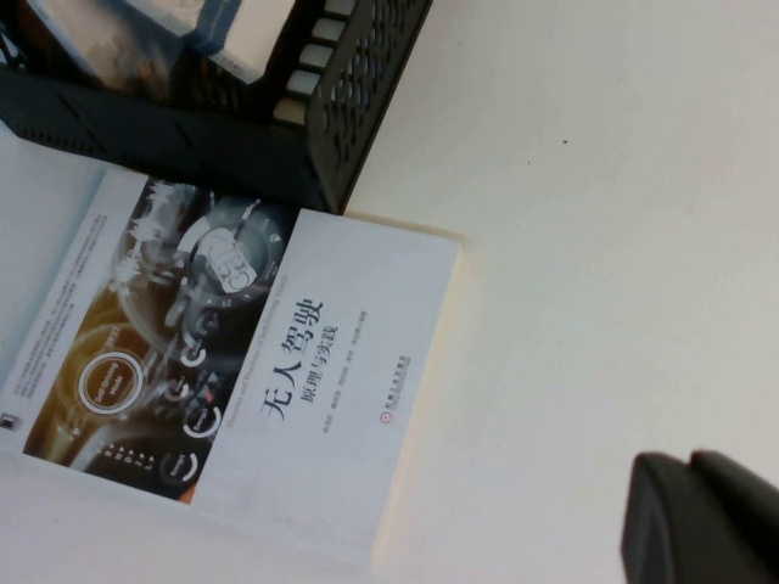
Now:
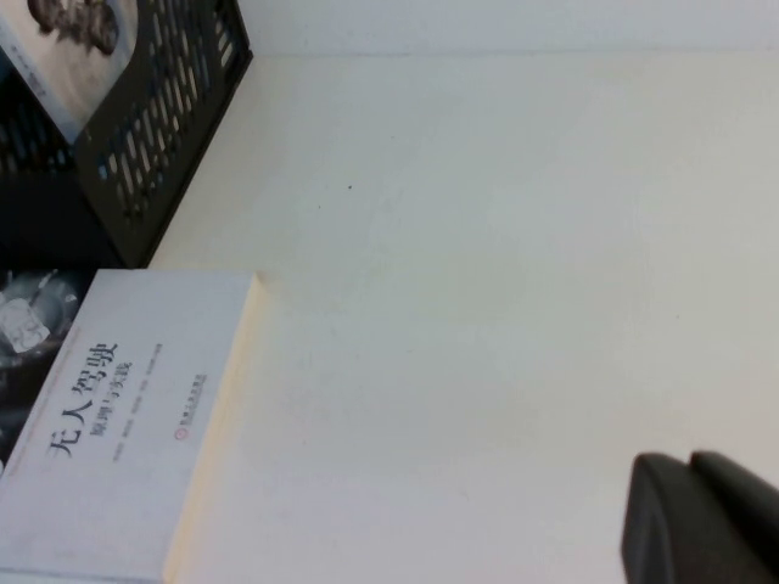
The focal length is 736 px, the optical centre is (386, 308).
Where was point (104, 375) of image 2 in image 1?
[311, 336]
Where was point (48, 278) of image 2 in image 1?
[250, 208]
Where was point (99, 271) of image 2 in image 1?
[302, 211]
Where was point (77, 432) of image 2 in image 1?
[288, 393]
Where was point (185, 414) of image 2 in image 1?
[390, 396]
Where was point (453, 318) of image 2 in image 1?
[668, 333]
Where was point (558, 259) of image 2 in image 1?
out of view
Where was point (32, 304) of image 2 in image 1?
[237, 238]
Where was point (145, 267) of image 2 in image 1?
[345, 208]
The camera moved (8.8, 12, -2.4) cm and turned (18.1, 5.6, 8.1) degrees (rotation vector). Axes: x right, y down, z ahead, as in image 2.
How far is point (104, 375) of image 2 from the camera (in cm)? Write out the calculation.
Same point in image 1: (311, 336)
Lens distortion: small
Without the rotation = (311, 336) rotated by (-18.1, -5.6, -8.1) degrees = (252, 599)
Shift in y = 599 - 375 = 224 px
Pixels from centre = 599 - 308 = 291 px
Depth = (focal length · move down - pixels from centre · move ahead) / shift = (736 · 12 - 291 · (-2.4)) / 224 = (8832 - (-698.4)) / 224 = 9530.4 / 224 = 42.5 cm
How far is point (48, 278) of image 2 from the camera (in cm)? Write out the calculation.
Same point in image 1: (250, 208)
Lens distortion: small
Without the rotation = (250, 208) rotated by (-18.1, -5.6, -8.1) degrees = (175, 469)
Shift in y = 469 - 278 = 191 px
Pixels from centre = 469 - 308 = 161 px
Depth = (focal length · move down - pixels from centre · move ahead) / shift = (736 · 12 - 161 · (-2.4)) / 191 = (8832 - (-386.4)) / 191 = 9218.4 / 191 = 48.3 cm
